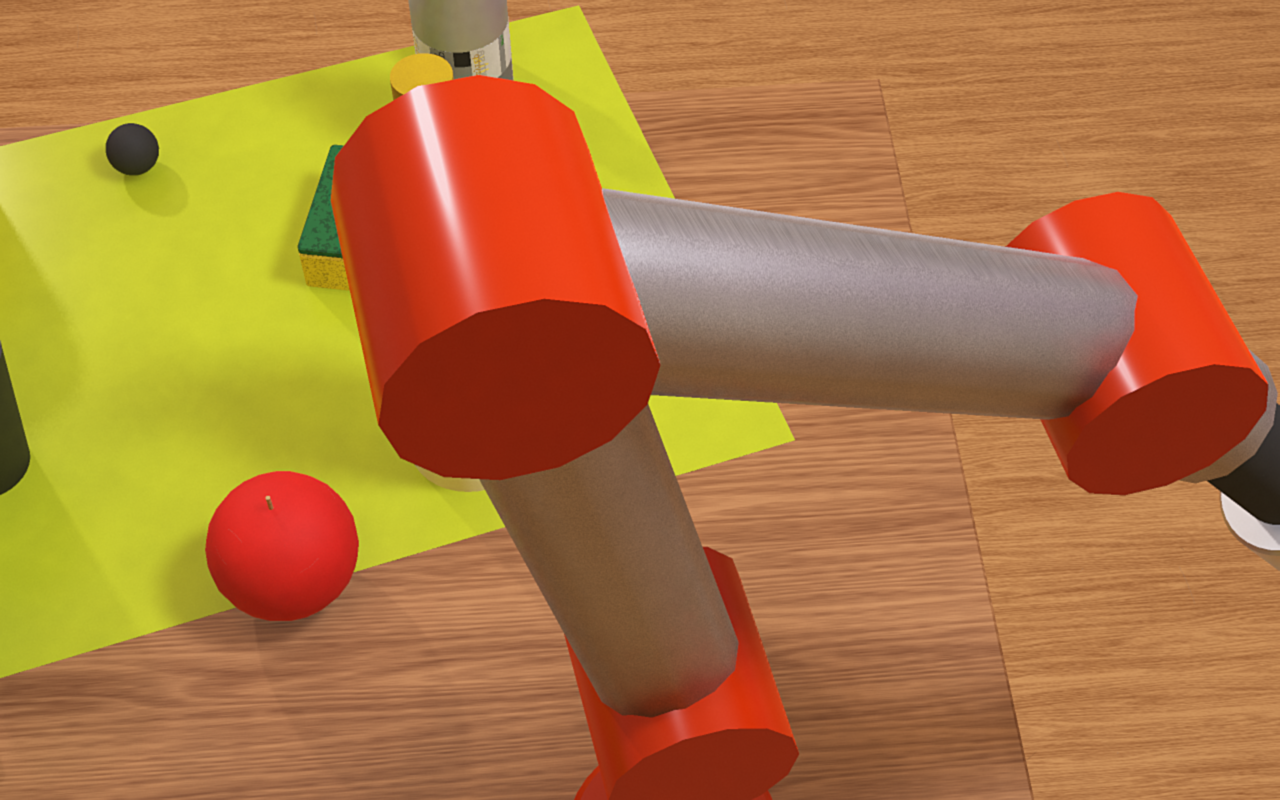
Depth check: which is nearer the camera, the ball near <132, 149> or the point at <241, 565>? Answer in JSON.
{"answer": "point at <241, 565>"}
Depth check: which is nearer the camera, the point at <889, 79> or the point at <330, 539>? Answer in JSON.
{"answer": "point at <330, 539>"}
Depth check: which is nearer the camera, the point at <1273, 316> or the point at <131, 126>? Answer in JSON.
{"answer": "point at <131, 126>"}
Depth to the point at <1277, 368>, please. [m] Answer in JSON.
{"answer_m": 2.29}
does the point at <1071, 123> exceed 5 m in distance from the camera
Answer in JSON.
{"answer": false}
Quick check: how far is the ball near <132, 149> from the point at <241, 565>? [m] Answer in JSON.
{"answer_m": 0.37}
